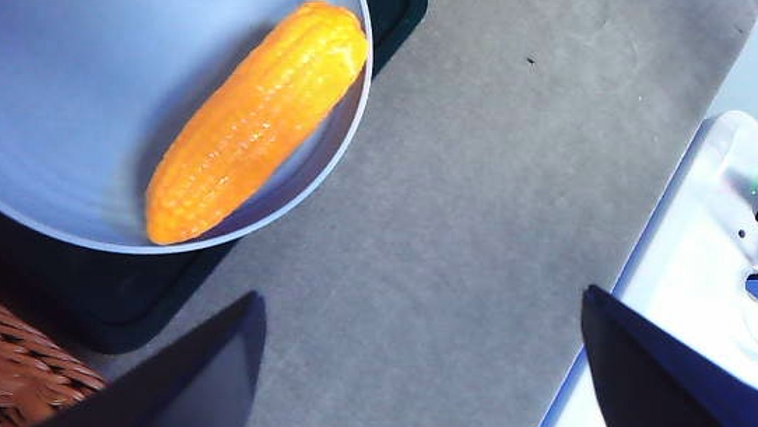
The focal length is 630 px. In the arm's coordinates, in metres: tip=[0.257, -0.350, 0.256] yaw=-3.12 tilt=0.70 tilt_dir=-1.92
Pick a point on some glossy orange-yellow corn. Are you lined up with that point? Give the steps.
Glossy orange-yellow corn: at (290, 83)
Where the gripper would land if lowered vertically: (300, 328)
Gap right in the picture ≈ -0.018 m
Gap up in the picture ≈ 0.111 m
Picture right, in the arm's axes = (cos(yaw), sin(yaw)) = (cos(-3.12), sin(-3.12)) = (-1.000, -0.022)
Picture up, in the arm's axes = (-sin(yaw), cos(yaw)) = (0.022, -1.000)
Move = gap right × picture right + gap up × picture up = -0.018 × (-1.000, -0.022) + 0.111 × (0.022, -1.000) = (0.020, -0.111) m
Goal = tip + move = (0.257, -0.350) + (0.020, -0.111) = (0.277, -0.461) m
Length of the move = √(0.020² + (-0.111)²) = 0.113 m
Lined up (within 0.02 m)? 0.113 ≥ 0.02, so no
